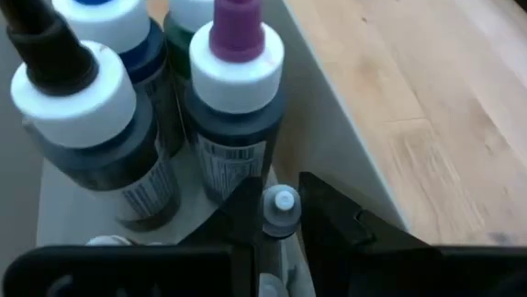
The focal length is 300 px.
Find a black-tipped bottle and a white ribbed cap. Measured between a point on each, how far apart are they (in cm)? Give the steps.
Black-tipped bottle: pixel (91, 126), depth ≈ 7.4 cm
White ribbed cap: pixel (112, 24), depth ≈ 8.8 cm
Offset across the image ≈ 3.1 cm
Depth offset = 8.8 − 7.4 = 1.4 cm
Straight-line distance = √(offset across the image² + depth offset²) = √(3.1² + 1.4²) = 3.4 cm
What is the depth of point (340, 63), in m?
0.23
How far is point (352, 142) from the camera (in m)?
0.09
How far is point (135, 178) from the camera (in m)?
0.10
